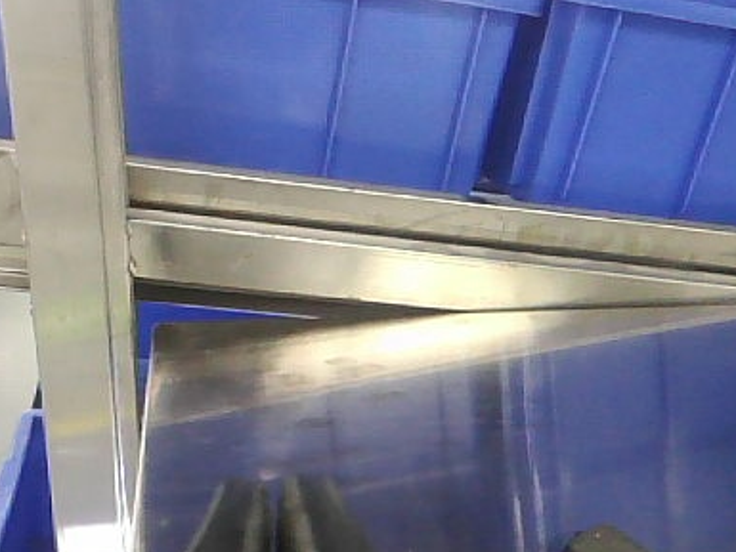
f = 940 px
Q1. How far off is pixel (x=230, y=512) from whoever took this picture? No need to be exact.
A1. 4 in

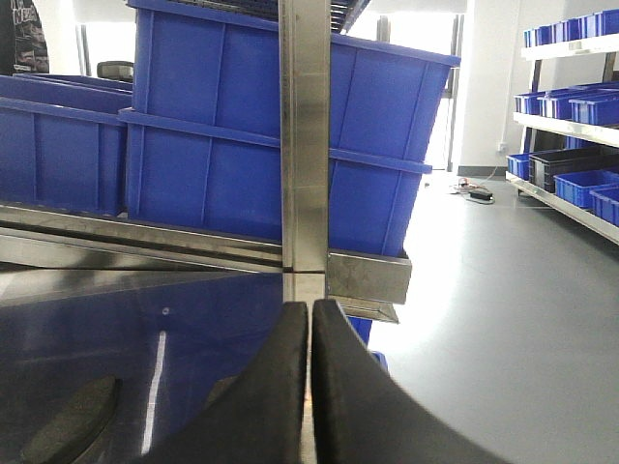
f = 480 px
Q2. How far off is pixel (x=249, y=32) from whoever took this picture? No need to be exact.
A2. 26 in

